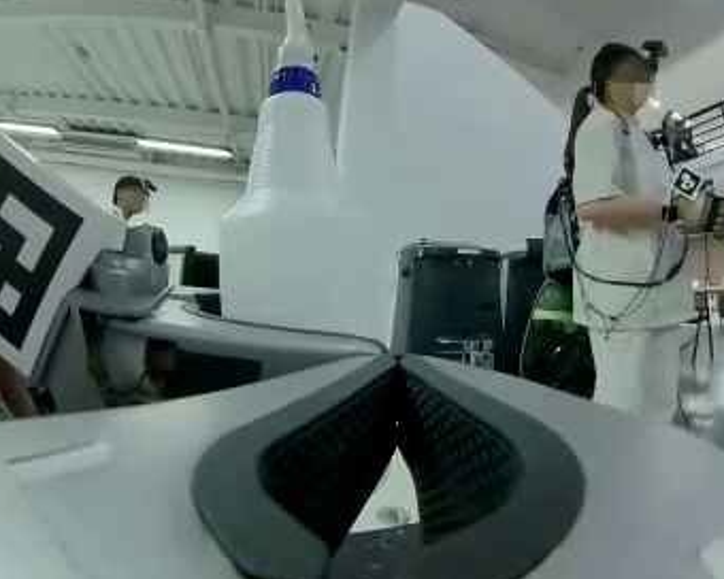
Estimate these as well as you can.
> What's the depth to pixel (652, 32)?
3.028 m.
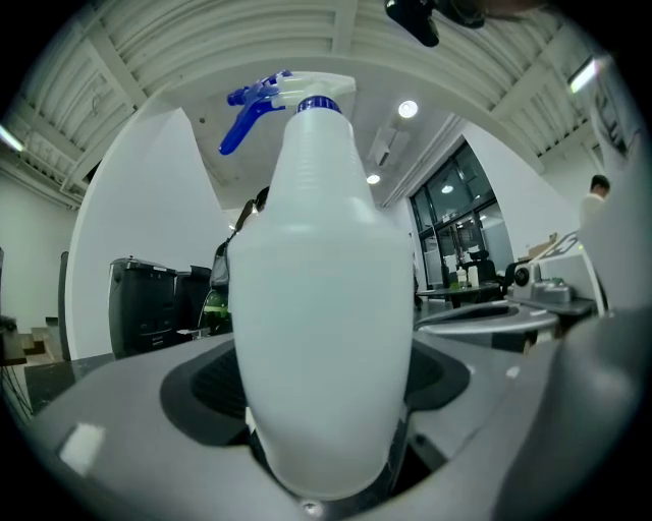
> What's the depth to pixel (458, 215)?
3.486 m.
